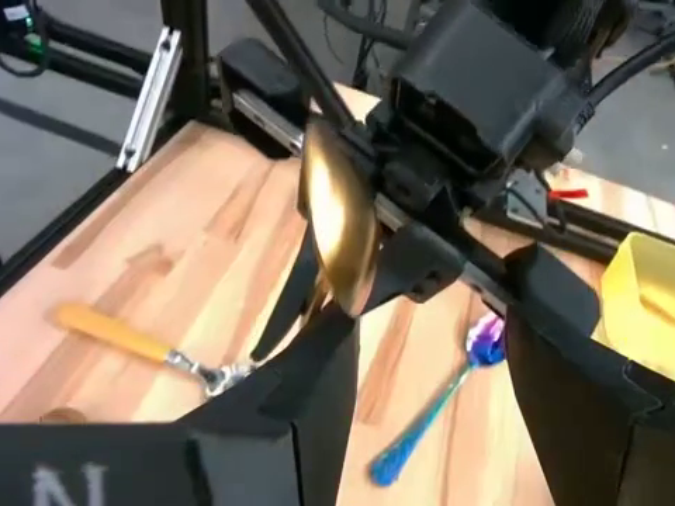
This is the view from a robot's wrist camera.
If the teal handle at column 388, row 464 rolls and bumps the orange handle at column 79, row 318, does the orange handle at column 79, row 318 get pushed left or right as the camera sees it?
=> Left.
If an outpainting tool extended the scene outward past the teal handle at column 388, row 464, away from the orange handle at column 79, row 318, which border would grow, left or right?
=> Right.
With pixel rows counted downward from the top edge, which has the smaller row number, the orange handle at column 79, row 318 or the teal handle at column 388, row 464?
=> The orange handle.
